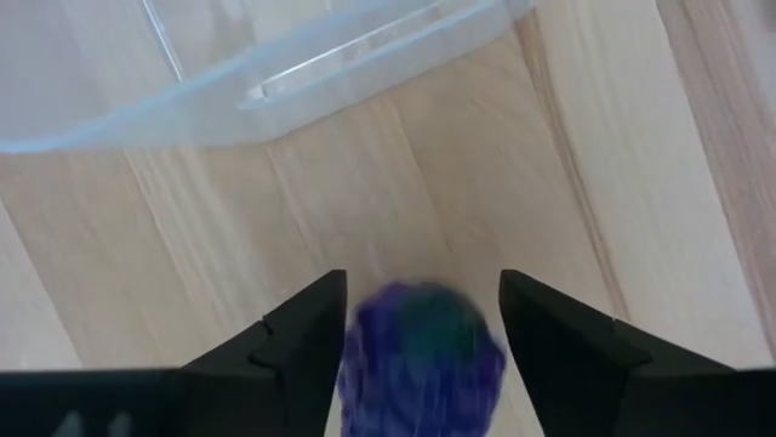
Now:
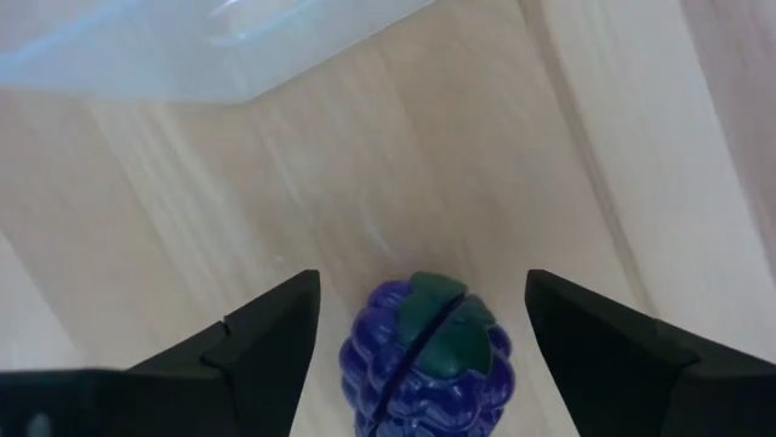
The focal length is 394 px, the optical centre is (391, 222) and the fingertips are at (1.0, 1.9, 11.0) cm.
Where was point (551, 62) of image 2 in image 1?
[553, 117]
